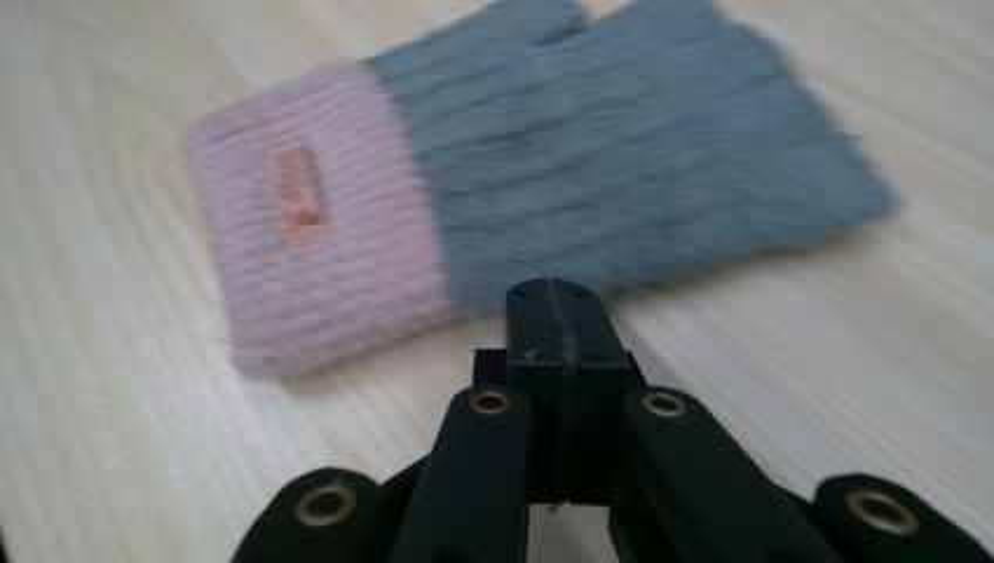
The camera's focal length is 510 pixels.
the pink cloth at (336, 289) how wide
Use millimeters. 52 mm
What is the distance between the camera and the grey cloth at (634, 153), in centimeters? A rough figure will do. 12 cm
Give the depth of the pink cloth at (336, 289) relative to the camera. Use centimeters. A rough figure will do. 12 cm
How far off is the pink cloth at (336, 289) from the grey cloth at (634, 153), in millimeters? 76 mm
